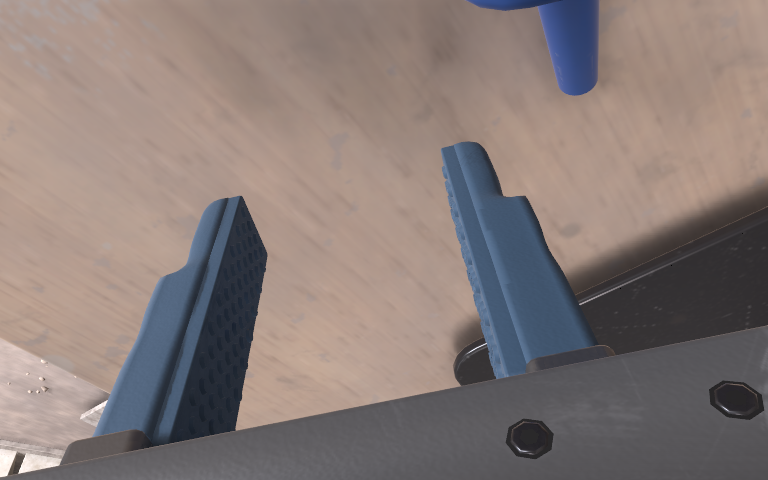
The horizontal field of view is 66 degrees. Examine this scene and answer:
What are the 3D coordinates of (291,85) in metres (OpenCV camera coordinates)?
(-0.029, -0.049, 0.186)

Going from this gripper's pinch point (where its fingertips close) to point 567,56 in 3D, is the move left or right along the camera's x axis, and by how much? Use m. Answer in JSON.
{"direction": "right", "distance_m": 0.060}

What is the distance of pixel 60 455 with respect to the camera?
77.67 inches

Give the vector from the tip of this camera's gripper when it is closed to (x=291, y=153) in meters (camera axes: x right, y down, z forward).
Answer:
(-0.023, -0.020, 0.049)

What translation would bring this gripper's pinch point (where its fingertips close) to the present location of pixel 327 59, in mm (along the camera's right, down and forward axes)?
(-8, -46, 27)

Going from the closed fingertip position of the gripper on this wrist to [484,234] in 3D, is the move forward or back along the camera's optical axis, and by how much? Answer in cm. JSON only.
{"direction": "back", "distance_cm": 4.2}

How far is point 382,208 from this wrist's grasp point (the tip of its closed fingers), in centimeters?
6.9

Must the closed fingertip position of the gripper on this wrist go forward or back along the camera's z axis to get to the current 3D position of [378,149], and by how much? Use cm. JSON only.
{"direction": "forward", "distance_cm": 5.1}

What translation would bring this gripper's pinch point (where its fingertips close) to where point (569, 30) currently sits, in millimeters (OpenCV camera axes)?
(57, -45, -1)

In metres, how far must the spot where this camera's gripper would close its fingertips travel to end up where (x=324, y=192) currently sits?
0.063

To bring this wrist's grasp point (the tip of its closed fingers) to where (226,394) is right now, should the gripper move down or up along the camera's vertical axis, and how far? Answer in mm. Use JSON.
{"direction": "down", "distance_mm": 39}

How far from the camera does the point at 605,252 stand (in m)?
0.247

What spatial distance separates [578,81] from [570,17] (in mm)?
30

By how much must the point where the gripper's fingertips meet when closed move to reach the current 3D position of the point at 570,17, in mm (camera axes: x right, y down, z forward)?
(56, -46, -6)

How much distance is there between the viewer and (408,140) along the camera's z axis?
0.666ft

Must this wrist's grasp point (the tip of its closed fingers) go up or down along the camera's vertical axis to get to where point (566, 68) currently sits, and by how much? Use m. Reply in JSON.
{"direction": "up", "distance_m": 0.040}

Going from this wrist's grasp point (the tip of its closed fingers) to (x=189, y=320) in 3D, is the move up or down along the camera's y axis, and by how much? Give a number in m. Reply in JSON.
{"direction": "down", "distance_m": 0.025}

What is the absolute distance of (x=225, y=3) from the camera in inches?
6.60
